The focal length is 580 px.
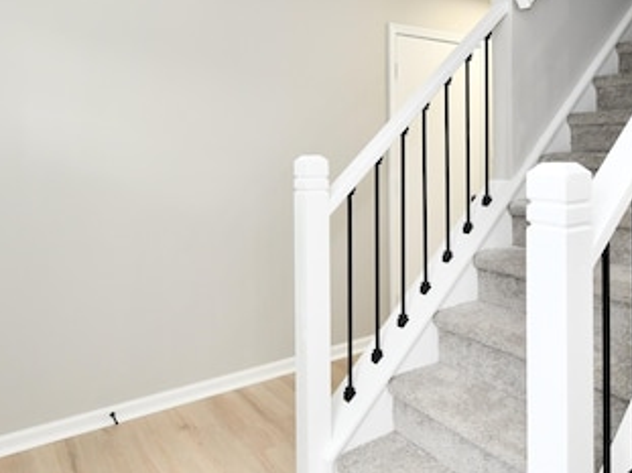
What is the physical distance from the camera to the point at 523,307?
2.12 metres

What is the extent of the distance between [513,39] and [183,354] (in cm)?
220

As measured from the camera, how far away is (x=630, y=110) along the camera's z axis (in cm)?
250

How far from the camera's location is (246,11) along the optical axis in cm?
301

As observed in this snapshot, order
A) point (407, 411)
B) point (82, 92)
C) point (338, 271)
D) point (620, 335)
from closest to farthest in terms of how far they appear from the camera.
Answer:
1. point (620, 335)
2. point (407, 411)
3. point (82, 92)
4. point (338, 271)

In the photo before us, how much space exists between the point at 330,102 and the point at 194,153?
85 centimetres

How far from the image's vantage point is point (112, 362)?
293 centimetres

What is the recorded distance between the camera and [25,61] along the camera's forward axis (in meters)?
2.56

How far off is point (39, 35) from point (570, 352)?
8.14 ft

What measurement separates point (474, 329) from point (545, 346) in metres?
1.00

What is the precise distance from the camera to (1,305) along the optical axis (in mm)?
2664

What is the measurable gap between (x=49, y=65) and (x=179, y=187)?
782 millimetres

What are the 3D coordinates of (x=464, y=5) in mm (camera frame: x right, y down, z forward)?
(1032, -1606, 3760)

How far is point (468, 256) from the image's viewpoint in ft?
7.67

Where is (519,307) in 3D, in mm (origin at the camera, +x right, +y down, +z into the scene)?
(770, 262, 2152)

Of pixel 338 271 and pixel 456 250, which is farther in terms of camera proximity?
pixel 338 271

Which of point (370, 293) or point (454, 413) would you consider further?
point (370, 293)

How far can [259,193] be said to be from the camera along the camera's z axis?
3190 mm

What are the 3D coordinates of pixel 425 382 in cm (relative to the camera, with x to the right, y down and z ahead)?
(40, 51, 210)

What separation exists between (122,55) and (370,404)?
1899mm

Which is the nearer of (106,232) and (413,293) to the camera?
(413,293)

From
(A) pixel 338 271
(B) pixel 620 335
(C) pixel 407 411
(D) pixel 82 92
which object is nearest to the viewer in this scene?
(B) pixel 620 335

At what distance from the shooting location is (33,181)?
265 centimetres
